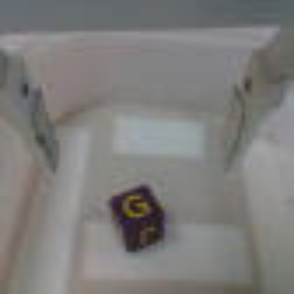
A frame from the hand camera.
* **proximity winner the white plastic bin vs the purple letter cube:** purple letter cube
